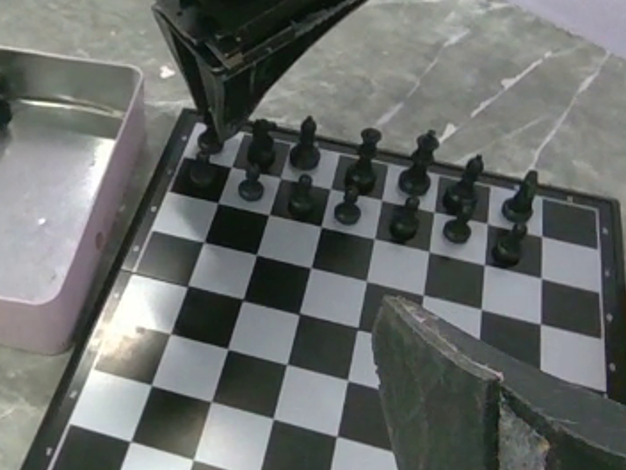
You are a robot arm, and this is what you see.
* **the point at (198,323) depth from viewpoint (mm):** 413
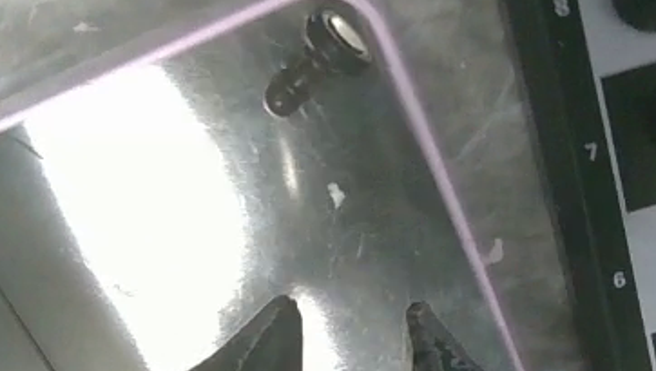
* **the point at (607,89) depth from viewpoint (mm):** 160
